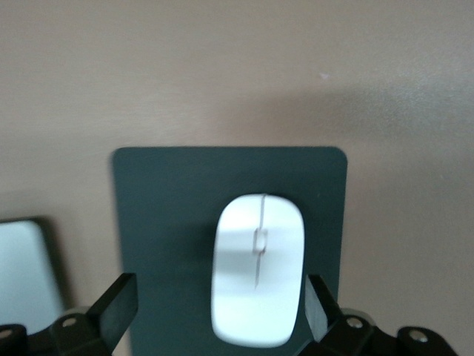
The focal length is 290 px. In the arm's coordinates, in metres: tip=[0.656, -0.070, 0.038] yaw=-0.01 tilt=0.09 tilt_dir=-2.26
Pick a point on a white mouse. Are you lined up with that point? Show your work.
White mouse: at (258, 267)
Spot straight below the gripper: (225, 269)
Offset right in the picture ≈ 0.022 m
Offset up in the picture ≈ 0.002 m
Picture right, in the arm's axes = (cos(yaw), sin(yaw)) = (cos(-0.01), sin(-0.01)) = (1.000, -0.010)
Picture up, in the arm's axes = (-sin(yaw), cos(yaw)) = (0.010, 1.000)
Move = offset right * picture right + offset up * picture up = 0.022 * (1.000, -0.010) + 0.002 * (0.010, 1.000) = (0.022, 0.002) m
Goal = tip + move = (0.656, -0.070) + (0.022, 0.002) = (0.678, -0.068) m
Distance to move = sqrt(0.022^2 + 0.002^2) = 0.022 m
Lined up (within 0.02 m)? 0.022 >= 0.02, so no
